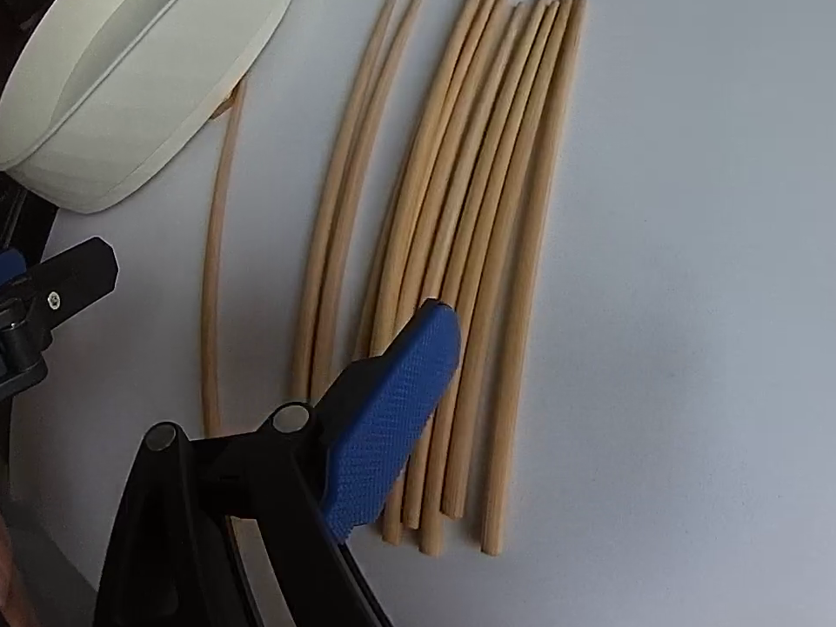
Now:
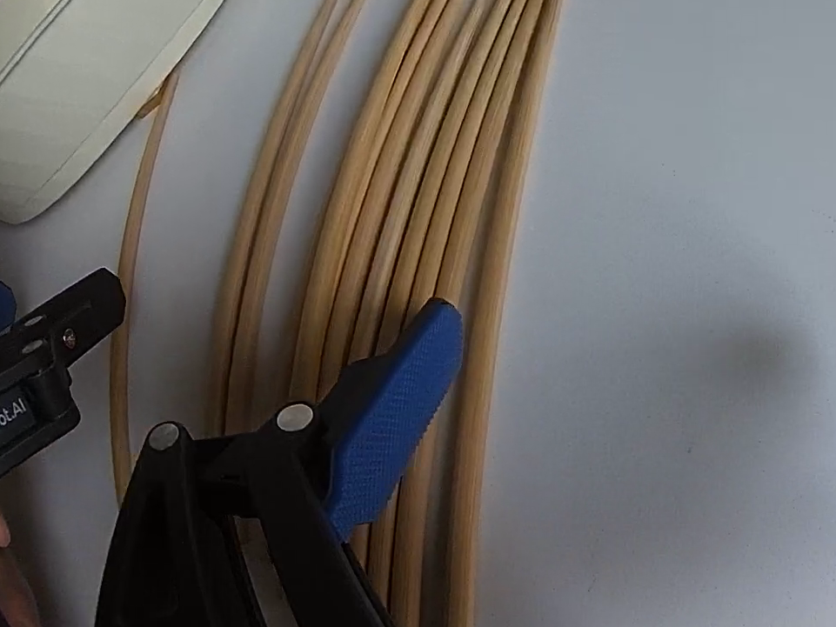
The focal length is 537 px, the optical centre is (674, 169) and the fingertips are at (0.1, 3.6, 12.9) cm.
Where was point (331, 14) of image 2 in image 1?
[385, 31]
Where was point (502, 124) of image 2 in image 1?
[533, 135]
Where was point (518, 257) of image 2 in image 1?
[547, 255]
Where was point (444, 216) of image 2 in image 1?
[487, 217]
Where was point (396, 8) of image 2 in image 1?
[443, 27]
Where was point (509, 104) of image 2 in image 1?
[539, 118]
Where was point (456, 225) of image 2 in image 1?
[496, 225]
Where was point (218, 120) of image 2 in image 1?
[290, 128]
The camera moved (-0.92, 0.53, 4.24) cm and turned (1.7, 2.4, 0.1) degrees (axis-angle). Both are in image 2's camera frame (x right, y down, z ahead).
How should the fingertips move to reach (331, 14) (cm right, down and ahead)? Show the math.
Same point in image 1: (385, 31)
Lens distortion: too large to triangulate
Depth ≈ 19.0 cm
Right of the camera ≈ -14.8 cm
Down from the camera ≈ -6.7 cm
Offset = (right, down, depth) - fingertips = (-14.8, -6.7, 19.0) - (0.1, 3.6, 12.9) = (-14.9, -10.3, 6.1) cm
Would closing now pinch that exact spot? no
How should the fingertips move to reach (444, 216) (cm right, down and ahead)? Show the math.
Same point in image 1: (487, 217)
Lens distortion: too large to triangulate
Depth ≈ 13.7 cm
Right of the camera ≈ -6.3 cm
Down from the camera ≈ 1.3 cm
Offset = (right, down, depth) - fingertips = (-6.3, 1.3, 13.7) - (0.1, 3.6, 12.9) = (-6.4, -2.3, 0.8) cm
Would closing now pinch that exact spot? no
